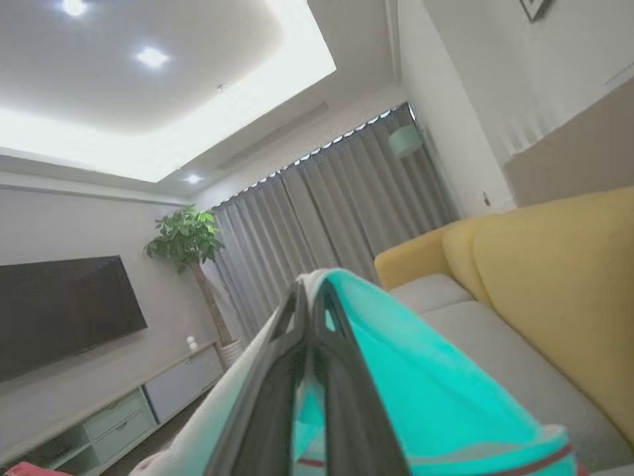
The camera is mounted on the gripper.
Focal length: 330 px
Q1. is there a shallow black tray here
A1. No

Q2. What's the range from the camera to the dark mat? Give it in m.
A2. There isn't a dark mat in this view.

Q3. How far into the scene is the potted plant, counting from the camera? Give it in m.
A3. Close to 3.42 m.

Q4. Give the pixel coordinates of the wall-mounted television.
A4. (x=43, y=311)

